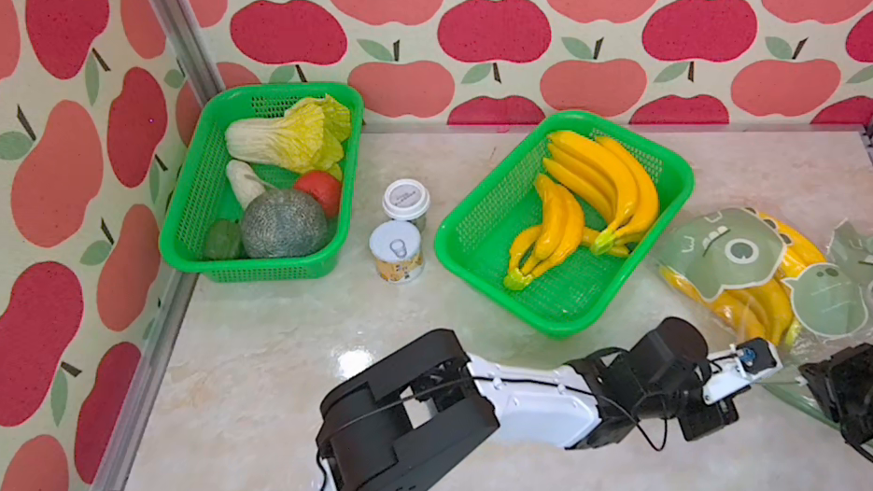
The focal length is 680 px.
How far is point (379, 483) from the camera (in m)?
0.491
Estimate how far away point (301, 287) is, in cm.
103.8
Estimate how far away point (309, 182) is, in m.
1.076
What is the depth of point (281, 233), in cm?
96.2
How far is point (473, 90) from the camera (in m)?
1.209
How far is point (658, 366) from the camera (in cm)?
67.5
